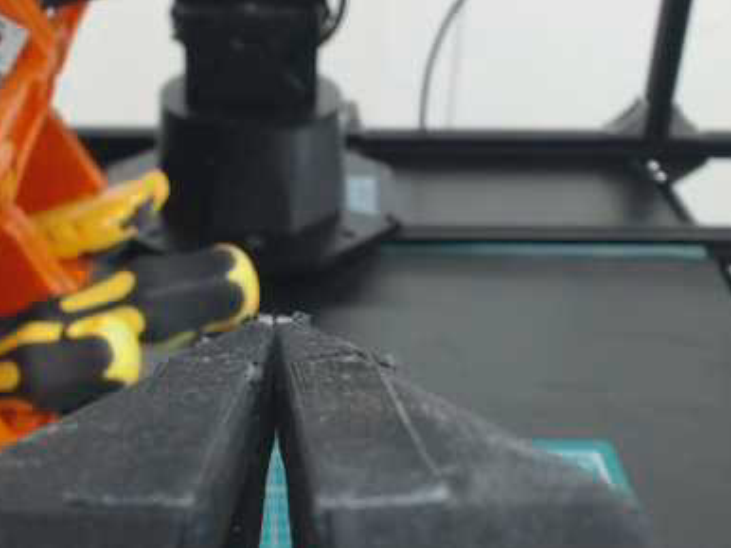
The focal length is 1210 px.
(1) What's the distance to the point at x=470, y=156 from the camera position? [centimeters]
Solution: 97.4 cm
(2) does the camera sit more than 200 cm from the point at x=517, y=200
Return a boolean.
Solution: false
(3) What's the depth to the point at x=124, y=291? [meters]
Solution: 0.399 m
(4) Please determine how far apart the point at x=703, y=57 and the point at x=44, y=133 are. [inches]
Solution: 69.2 in
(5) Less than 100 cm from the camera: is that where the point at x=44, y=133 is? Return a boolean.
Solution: true
